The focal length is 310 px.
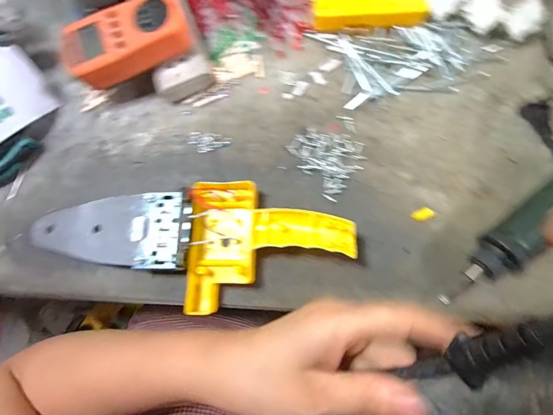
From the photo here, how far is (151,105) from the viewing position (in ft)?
1.205

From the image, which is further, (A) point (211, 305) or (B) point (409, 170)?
(B) point (409, 170)

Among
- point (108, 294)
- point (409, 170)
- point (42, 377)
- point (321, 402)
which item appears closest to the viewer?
point (321, 402)

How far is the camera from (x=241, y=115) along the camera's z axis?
0.366 meters

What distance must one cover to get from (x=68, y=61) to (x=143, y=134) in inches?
4.29

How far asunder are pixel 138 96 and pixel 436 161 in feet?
1.136

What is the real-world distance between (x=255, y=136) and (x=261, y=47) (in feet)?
0.392

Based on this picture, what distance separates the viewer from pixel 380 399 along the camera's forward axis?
15.3 cm

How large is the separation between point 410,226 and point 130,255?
28.1 centimetres

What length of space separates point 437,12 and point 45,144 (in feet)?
1.580

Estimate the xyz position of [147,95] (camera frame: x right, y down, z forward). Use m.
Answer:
(-0.152, -0.132, 0.369)

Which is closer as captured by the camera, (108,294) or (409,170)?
(108,294)

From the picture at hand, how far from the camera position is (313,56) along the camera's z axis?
1.254ft

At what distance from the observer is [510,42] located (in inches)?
14.64

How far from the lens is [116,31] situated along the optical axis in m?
0.323

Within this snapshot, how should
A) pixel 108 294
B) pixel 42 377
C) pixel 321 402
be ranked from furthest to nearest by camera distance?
pixel 108 294 > pixel 42 377 > pixel 321 402

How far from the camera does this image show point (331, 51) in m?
0.383

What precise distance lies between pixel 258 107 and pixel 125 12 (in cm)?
16.6

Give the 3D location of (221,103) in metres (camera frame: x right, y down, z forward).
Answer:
(-0.065, -0.123, 0.370)

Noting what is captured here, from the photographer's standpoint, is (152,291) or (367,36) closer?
(152,291)

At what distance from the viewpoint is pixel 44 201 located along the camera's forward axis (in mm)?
336

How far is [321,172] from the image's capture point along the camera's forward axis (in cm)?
34.1

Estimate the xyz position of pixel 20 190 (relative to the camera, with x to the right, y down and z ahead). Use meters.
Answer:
(-0.278, -0.018, 0.341)
